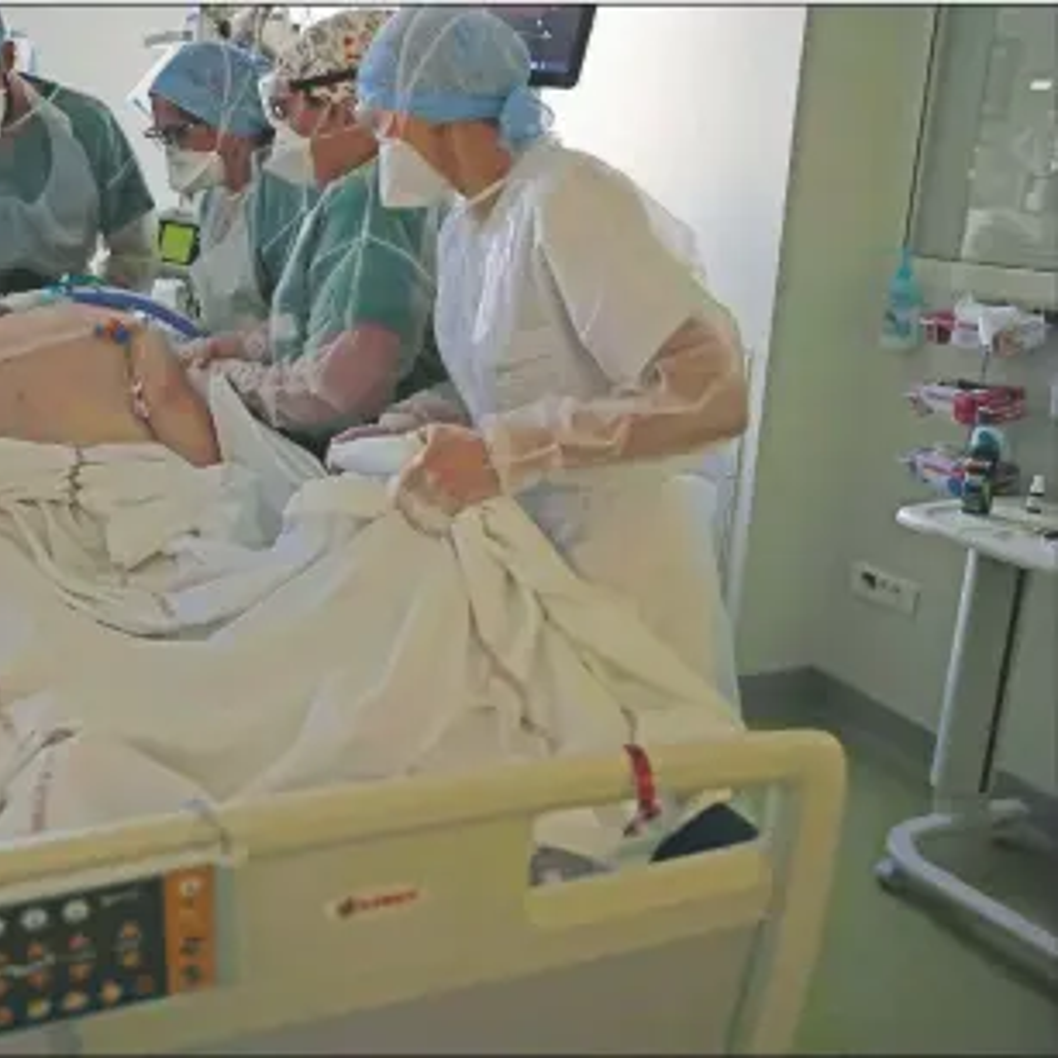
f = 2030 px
Operator: Next: the medical tubing at (136, 308) or the white bed sheet at (187, 653), which is closer to the camera?
Robot: the white bed sheet
Operator: Depth of the surgical cap at (215, 87) from the viewer? A rough figure will do.
Robot: 4.0 m
